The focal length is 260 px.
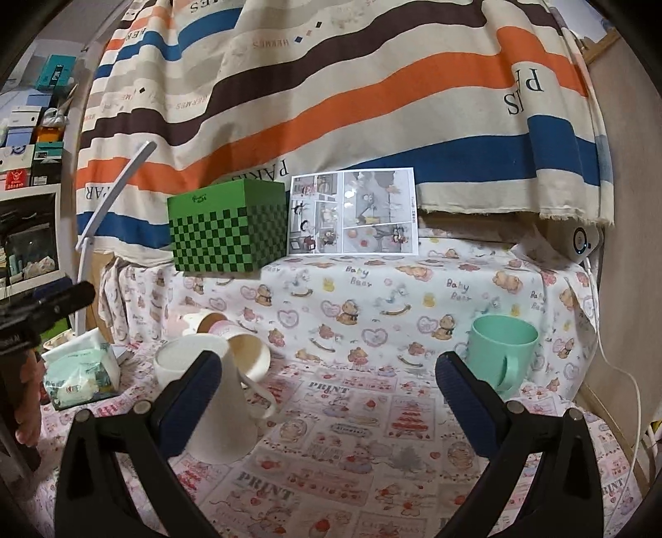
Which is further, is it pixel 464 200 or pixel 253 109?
pixel 253 109

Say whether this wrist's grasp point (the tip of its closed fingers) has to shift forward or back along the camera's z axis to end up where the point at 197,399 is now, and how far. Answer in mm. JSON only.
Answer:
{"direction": "back", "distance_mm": 51}

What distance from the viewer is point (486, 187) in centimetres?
28.6

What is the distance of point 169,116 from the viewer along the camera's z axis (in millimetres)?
405

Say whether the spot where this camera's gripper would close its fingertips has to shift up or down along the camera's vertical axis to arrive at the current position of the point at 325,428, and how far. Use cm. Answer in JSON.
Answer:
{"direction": "down", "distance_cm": 12.2}

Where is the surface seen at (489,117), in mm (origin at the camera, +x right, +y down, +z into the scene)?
(222, -224, 246)

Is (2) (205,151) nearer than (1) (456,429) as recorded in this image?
No

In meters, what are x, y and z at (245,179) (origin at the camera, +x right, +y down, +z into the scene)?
(-0.115, -0.136, 0.315)

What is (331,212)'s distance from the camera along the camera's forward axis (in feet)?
1.412

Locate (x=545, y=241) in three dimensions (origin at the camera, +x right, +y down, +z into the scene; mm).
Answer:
(384, -67, 326)

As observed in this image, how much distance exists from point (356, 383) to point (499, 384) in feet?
0.606

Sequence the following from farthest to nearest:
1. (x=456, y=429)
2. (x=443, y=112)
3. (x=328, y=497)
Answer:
1. (x=443, y=112)
2. (x=456, y=429)
3. (x=328, y=497)

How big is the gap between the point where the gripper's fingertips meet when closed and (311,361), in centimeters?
26.8

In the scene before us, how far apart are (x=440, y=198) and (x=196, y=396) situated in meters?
0.396

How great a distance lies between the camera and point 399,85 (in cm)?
31.4

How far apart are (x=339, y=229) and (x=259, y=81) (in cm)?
32.7

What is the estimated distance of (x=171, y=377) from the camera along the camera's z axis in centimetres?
15.9

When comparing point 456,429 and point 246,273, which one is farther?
point 246,273

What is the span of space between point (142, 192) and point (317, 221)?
380 millimetres

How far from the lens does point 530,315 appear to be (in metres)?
0.270

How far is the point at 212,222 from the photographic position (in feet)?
1.128

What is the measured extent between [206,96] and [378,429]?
667 mm

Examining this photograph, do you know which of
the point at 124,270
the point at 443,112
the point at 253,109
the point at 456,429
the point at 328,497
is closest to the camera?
the point at 328,497

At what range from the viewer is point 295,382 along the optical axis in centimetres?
32.5

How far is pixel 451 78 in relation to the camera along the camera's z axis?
24.6 cm

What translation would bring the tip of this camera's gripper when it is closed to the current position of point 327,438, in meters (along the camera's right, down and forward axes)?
(-0.003, 0.126, 0.095)

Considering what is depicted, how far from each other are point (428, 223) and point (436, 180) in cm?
7.6
